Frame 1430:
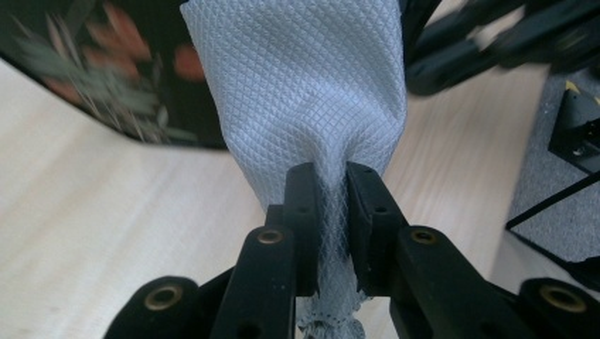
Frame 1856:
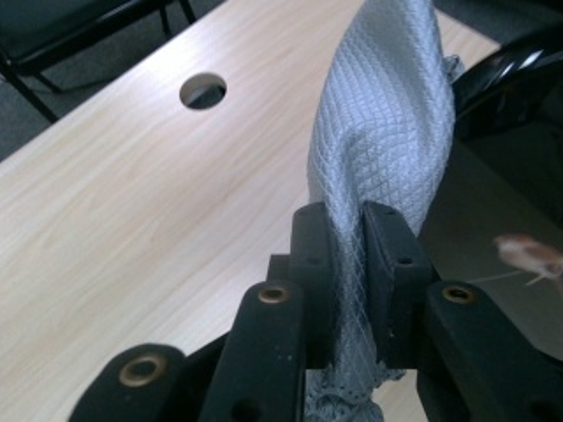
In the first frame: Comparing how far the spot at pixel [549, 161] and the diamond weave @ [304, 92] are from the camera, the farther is the spot at pixel [549, 161].
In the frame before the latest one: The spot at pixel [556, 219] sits 1.01 m from the camera.
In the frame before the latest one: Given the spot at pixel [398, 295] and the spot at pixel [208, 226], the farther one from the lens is the spot at pixel [208, 226].
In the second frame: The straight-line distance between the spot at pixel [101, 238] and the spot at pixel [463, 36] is 0.42 m.
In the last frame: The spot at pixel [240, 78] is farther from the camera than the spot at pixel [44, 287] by 0.06 m.
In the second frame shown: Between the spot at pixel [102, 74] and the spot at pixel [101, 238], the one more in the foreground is the spot at pixel [101, 238].
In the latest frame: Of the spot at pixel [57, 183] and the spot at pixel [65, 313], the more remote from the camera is the spot at pixel [57, 183].
